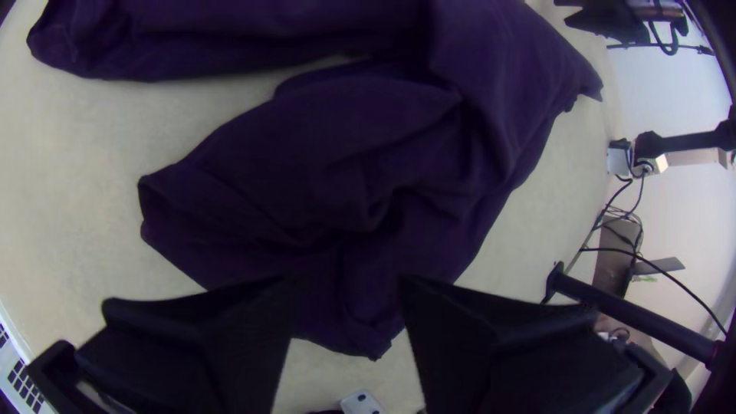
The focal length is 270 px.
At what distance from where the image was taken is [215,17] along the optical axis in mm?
84

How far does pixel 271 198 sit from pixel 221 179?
0.023 metres

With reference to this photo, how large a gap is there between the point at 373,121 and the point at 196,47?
0.339ft

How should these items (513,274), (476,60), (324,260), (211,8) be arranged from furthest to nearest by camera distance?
(513,274) → (324,260) → (476,60) → (211,8)

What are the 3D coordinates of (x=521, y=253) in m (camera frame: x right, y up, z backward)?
(0.187, -0.045, -0.240)

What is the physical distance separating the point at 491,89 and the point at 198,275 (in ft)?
0.614

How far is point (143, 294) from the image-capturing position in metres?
0.125

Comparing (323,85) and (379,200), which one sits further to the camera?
(379,200)

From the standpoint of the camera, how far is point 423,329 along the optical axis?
0.266 ft

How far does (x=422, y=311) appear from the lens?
0.268 feet

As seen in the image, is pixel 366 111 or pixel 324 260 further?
pixel 324 260

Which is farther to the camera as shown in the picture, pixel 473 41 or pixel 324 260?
pixel 324 260

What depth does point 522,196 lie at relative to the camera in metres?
0.224

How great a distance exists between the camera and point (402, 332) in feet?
0.650

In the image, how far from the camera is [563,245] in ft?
0.934

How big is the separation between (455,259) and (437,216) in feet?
0.117

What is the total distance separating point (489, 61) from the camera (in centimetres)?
10.3

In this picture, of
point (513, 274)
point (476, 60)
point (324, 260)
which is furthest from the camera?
point (513, 274)

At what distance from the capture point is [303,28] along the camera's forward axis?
99 millimetres

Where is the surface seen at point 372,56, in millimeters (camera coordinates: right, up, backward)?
(14, 94, -139)

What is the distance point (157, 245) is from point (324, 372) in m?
0.151

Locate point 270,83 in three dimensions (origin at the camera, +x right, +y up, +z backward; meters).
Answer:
(-0.045, 0.073, -0.133)

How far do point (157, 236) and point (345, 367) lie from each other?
0.543ft
